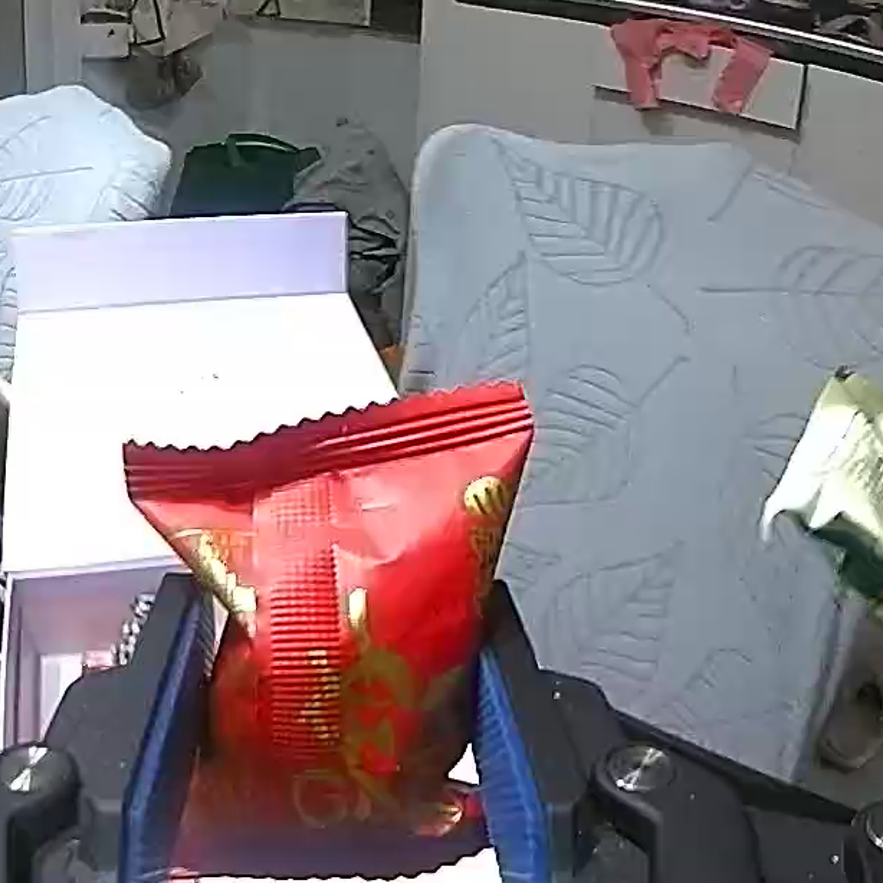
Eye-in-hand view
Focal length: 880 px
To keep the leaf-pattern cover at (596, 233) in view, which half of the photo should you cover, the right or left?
left

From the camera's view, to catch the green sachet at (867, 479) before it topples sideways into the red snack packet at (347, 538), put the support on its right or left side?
left

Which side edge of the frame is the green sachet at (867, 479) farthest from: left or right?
left

